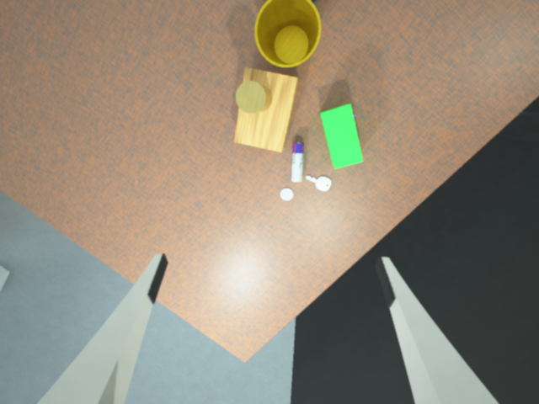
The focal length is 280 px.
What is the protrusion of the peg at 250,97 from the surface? 2.6 in
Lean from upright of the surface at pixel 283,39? 90°
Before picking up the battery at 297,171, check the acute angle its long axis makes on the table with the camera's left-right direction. 89°
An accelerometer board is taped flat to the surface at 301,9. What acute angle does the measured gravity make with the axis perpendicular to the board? 82°
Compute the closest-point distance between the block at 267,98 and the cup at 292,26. 0.4 in
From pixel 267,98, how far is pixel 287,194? 7.6 in
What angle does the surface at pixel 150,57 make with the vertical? 90°
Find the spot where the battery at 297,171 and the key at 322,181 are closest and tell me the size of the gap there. 0.3 in
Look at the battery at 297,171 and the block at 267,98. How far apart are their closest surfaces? 0.5 in
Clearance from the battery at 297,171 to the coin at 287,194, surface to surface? 0.7 in
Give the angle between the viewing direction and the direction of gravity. 20°
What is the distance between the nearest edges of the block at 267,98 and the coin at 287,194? 2.8 in
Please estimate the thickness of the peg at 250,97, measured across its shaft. 1.5 in
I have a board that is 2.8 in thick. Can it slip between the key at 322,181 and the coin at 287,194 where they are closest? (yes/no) no
